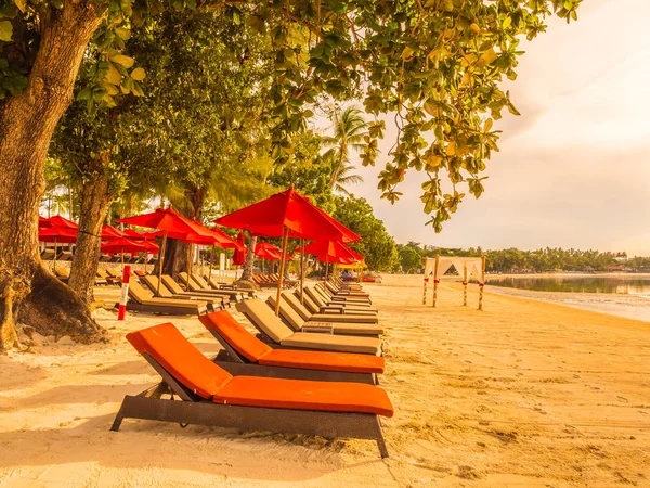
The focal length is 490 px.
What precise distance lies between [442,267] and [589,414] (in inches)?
667

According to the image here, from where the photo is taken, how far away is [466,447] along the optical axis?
3.83m

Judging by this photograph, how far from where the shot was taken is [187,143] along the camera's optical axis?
10.8 meters

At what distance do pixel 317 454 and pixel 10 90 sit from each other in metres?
5.65

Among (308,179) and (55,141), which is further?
(308,179)

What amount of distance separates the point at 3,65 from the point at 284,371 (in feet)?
16.1

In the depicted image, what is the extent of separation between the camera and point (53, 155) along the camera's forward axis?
9.62 metres

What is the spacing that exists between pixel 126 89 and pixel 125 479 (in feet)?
7.94

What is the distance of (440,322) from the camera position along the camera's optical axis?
46.0ft

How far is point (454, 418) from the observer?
4.59 metres

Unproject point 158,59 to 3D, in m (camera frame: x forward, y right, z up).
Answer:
(9.66, -3.30, 3.67)

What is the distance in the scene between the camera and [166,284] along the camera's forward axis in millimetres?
13172

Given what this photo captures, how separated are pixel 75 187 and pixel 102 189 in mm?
2815

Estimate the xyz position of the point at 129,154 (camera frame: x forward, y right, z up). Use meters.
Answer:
(9.91, -3.99, 1.82)

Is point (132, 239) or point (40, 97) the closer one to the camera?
point (40, 97)

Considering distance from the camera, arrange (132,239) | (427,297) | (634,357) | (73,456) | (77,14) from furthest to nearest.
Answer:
(427,297)
(132,239)
(634,357)
(77,14)
(73,456)

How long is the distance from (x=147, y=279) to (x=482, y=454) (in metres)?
10.7

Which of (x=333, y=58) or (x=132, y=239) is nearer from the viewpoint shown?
(x=333, y=58)

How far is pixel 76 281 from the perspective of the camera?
9.27 m

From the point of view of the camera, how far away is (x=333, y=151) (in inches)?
1411

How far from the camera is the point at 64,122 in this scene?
29.9ft

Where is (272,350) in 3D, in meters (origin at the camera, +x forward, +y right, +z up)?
(5.33, -0.58, -1.17)

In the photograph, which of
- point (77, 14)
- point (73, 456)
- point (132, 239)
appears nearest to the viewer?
point (73, 456)
